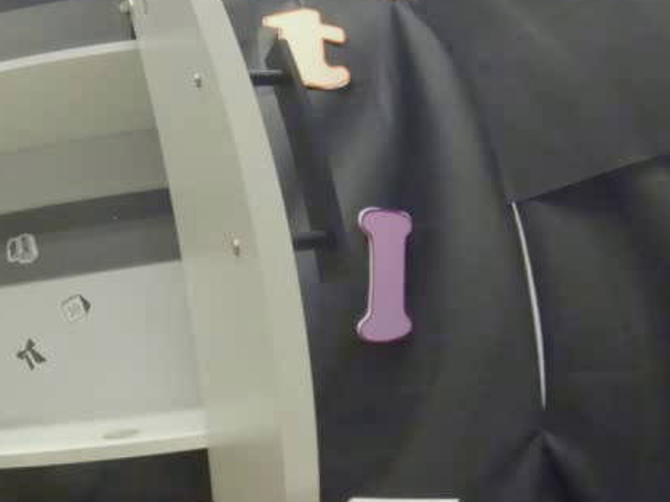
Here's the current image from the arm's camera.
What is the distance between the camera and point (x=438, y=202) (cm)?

It's 114.1 cm away.

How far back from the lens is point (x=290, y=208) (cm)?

Depth: 104.4 cm.

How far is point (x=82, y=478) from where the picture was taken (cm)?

Roughly 62.0 cm from the viewpoint.

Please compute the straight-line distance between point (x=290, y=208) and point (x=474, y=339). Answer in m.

That's roughly 0.516 m.

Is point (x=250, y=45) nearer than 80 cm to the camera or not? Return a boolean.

False

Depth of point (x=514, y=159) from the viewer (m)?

Close to 1.114 m.

